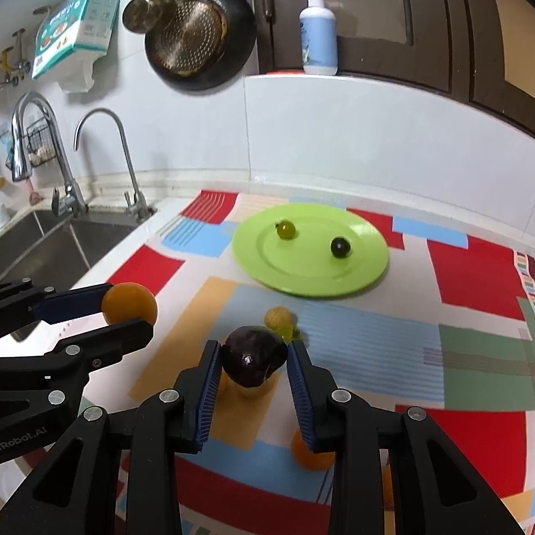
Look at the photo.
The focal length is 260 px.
For the dark purple fruit seen at (254, 356) versus the small yellow fruit seen at (277, 316), the deeper object is the small yellow fruit.
The distance from the camera to the sink seen at (53, 245) is 50.5 cm.
From the image, the width of the dark purple fruit seen at (254, 356) is estimated at 2.9 cm.
